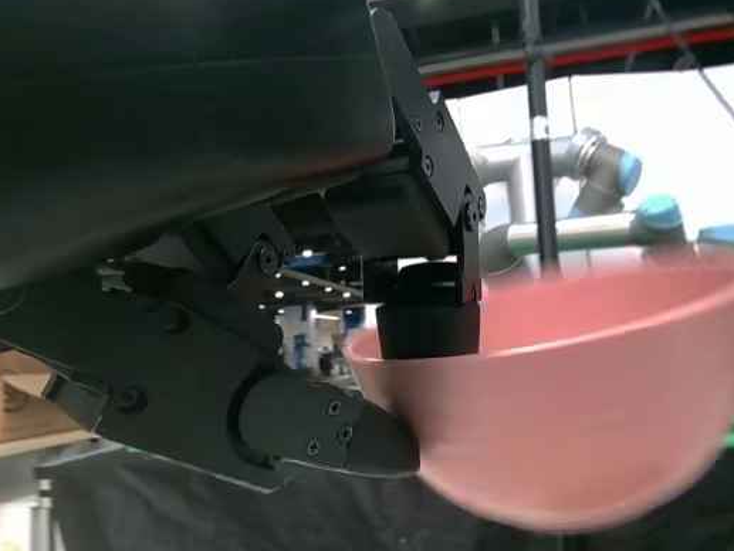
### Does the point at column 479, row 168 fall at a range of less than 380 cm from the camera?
yes

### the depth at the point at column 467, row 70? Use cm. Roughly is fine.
481 cm

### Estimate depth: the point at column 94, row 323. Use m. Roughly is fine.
0.09 m

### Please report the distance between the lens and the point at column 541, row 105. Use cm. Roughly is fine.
75 cm

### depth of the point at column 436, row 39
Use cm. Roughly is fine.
474 cm

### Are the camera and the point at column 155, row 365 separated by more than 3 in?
yes

